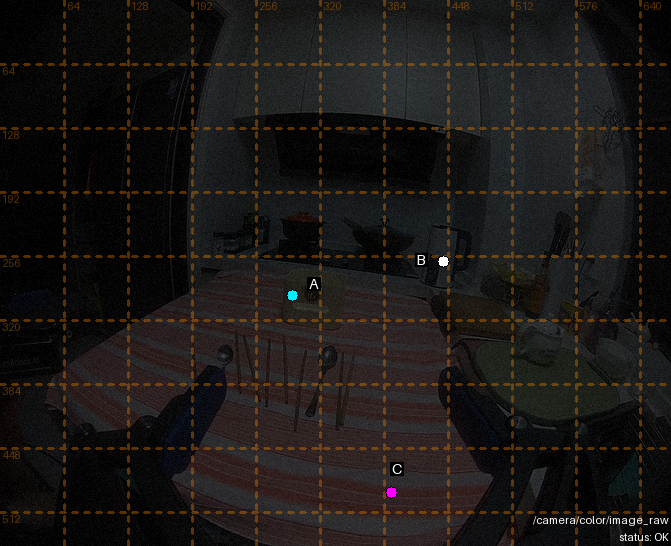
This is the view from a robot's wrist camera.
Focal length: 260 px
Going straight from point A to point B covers 62 cm.
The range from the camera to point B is 94 cm.
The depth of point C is 25 cm.
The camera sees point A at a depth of 67 cm.
